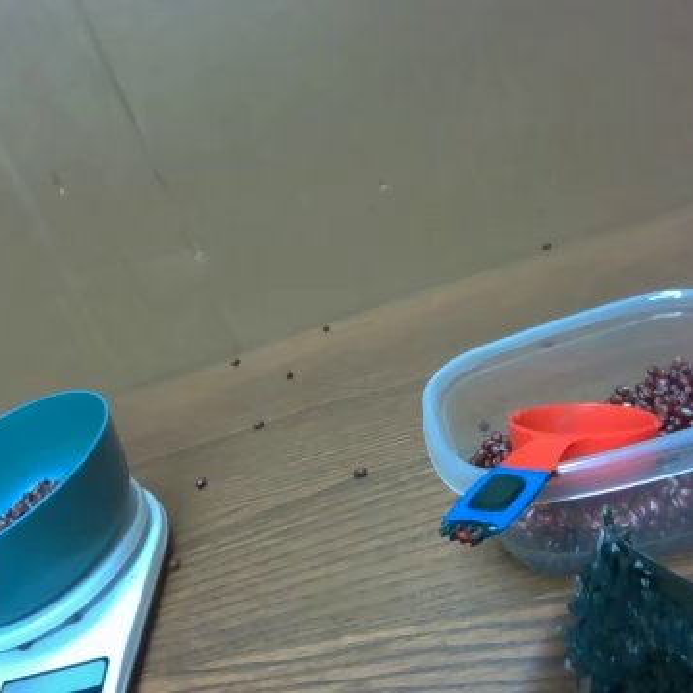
Seen from the wrist camera, the scoop at (618,424) is offset from the fingertips by 15.2 cm right.
The distance separating the white scale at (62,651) from the fingertips is 30.4 cm.
The Euclidean distance from the gripper fingertips to the blue bowl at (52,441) is 40.1 cm.
Moving straight along its axis, the tool tip reaches the level of the scoop at (618,424) after 17.2 cm.
